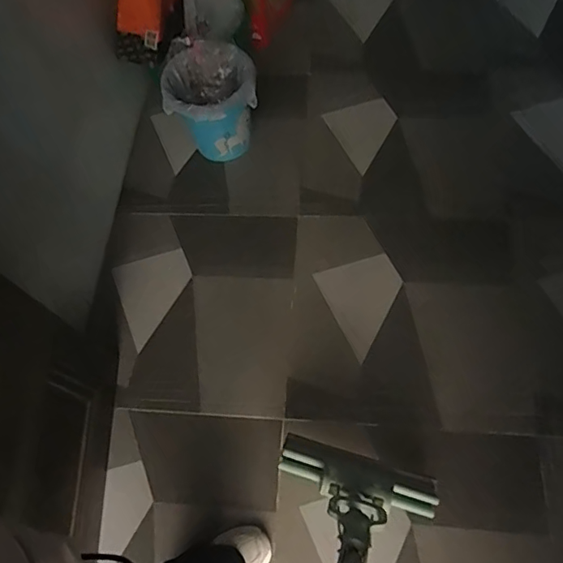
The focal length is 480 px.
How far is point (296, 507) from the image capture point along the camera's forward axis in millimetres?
1126

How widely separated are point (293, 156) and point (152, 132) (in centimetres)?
49.3

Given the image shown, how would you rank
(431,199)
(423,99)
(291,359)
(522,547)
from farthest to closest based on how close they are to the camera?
(423,99), (431,199), (291,359), (522,547)

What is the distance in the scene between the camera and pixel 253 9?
1.723 meters

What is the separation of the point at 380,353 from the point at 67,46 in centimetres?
126.0

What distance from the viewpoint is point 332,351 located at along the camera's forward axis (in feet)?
4.213

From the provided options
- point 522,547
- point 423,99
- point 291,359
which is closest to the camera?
point 522,547

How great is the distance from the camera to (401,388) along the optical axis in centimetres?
120.2

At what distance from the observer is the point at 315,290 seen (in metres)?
1.353

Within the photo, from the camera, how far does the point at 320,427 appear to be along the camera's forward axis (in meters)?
1.203

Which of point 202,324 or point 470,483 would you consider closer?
point 470,483

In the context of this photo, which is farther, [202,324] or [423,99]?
[423,99]

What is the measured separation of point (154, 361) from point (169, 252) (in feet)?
1.115

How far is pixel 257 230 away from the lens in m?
1.480

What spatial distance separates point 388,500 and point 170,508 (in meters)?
0.539

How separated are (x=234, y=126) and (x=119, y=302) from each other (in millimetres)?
634

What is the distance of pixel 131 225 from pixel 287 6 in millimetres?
1016

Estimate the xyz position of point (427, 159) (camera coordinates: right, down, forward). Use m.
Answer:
(0.467, -0.390, 1.548)

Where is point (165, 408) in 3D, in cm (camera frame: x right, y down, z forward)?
(-30.5, 33.3, 127.2)

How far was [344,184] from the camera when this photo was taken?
1650mm

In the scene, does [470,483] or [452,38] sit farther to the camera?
[452,38]

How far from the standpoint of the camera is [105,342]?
53.75 inches

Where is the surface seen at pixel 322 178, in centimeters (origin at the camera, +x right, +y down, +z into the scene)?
(14.2, -35.8, 168.0)
